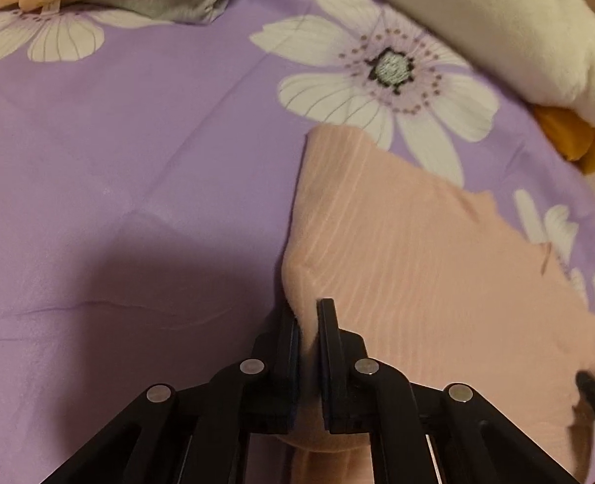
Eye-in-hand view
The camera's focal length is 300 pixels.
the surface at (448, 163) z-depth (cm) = 22.6
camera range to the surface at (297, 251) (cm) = 13.0
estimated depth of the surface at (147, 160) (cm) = 12.4
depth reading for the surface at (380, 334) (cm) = 12.9
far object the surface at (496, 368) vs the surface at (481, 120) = surface at (481, 120)
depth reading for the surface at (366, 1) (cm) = 22.2
